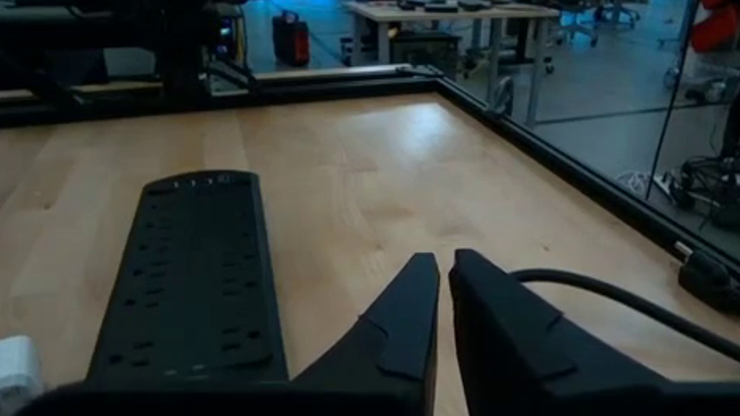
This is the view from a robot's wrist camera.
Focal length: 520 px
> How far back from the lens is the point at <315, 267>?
It's roughly 39 cm from the lens.
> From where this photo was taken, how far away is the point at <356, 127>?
Maybe 64 cm.
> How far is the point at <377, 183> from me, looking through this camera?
51 cm or so.
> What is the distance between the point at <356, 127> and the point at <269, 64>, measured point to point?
~346 cm
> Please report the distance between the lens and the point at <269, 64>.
It's about 387 cm away.
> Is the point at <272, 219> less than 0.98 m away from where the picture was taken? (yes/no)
yes
